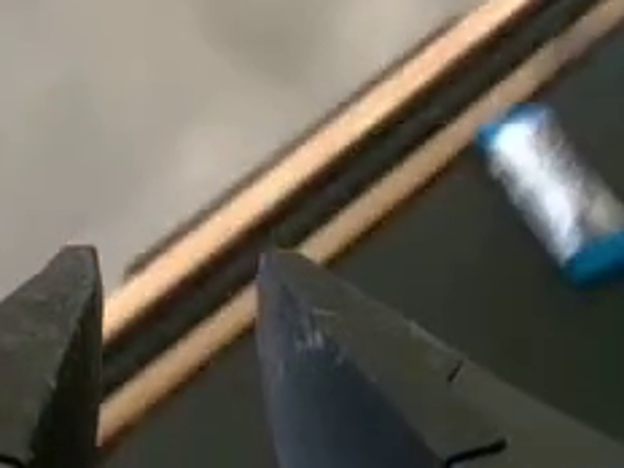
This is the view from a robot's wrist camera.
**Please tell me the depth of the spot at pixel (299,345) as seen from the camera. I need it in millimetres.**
I'd estimate 91mm.

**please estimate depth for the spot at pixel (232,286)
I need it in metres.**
Looks like 0.452m.

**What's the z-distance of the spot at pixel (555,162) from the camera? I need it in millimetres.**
The spot at pixel (555,162) sits about 460mm away.

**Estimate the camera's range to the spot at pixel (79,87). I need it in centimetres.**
It's about 164.4cm away.

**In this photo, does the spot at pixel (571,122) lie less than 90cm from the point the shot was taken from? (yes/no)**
yes

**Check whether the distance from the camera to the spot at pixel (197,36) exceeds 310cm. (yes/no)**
no

